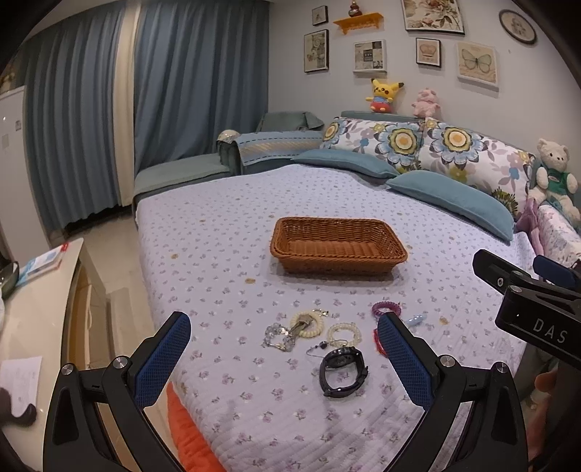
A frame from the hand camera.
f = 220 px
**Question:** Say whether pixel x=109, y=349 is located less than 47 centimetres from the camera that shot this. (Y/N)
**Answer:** N.

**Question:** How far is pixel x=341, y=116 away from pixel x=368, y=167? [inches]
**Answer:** 32.3 inches.

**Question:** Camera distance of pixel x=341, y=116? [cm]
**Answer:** 150.0 centimetres.

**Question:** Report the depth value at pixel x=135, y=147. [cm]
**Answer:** 162.5 centimetres.

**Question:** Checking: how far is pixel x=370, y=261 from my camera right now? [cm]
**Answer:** 41.4 centimetres.

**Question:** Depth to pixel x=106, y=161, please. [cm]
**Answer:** 152.3 centimetres.

